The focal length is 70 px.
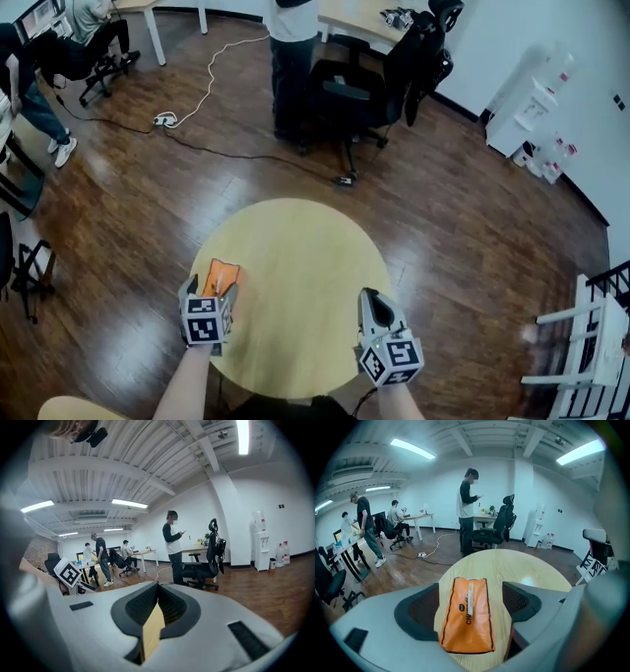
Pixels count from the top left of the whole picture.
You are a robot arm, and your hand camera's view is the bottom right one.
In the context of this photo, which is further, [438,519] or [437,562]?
[438,519]

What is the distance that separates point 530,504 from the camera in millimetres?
1582

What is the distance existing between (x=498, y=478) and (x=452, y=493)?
4.778ft

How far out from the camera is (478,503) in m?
2.061

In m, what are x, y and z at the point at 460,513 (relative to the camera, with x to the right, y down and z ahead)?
(-0.158, -0.511, 1.091)

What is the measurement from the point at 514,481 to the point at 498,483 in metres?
0.481

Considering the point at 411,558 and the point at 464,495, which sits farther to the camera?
the point at 411,558

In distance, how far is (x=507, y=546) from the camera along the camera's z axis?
6.011ft

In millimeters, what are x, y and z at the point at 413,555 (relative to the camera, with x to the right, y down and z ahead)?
(-1238, 202, 1371)

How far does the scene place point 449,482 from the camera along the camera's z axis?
1923 mm

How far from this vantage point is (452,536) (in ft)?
7.430

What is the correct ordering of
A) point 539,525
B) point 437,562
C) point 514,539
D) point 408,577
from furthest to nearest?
point 514,539 → point 539,525 → point 437,562 → point 408,577

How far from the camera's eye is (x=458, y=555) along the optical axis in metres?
1.492

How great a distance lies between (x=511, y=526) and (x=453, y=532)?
1.915 m

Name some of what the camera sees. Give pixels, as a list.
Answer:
- pack (468, 614)

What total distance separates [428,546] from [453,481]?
2126 mm

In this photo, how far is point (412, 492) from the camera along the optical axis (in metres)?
2.275

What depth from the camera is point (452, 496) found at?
83.92 inches
